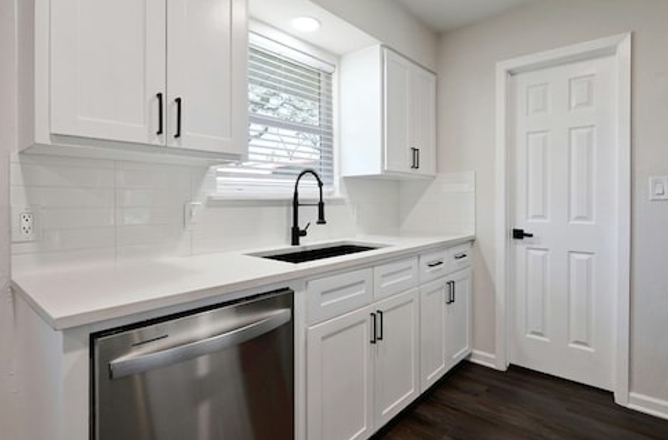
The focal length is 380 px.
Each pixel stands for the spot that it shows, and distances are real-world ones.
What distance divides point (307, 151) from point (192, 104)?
106 cm

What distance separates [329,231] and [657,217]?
1.88 metres

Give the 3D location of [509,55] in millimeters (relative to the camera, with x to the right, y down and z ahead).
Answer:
(1232, -1151, 2560)

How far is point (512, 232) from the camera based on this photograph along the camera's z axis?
8.81 feet

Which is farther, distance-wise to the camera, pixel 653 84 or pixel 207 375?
pixel 653 84

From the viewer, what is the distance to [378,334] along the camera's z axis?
1851 millimetres

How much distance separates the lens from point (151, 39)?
131cm

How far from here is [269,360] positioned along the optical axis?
4.41ft

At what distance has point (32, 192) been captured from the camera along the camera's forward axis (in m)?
1.34

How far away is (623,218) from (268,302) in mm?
2109

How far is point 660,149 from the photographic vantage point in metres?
2.05

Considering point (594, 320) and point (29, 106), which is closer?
point (29, 106)

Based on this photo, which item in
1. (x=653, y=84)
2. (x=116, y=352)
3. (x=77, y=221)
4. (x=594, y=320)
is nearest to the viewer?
(x=116, y=352)

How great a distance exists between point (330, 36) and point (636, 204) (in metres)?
2.05

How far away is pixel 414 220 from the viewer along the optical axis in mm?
3054

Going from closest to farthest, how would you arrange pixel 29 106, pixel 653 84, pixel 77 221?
pixel 29 106 < pixel 77 221 < pixel 653 84

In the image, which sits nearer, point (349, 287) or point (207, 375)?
point (207, 375)

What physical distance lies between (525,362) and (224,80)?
265 centimetres

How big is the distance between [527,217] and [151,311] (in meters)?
2.45

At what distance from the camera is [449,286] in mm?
2472

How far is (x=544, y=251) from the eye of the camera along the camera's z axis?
2580mm

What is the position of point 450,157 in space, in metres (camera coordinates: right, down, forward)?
(0.90, -0.48, 2.89)

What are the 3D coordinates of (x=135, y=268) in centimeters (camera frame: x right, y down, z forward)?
(-75, 18, 149)
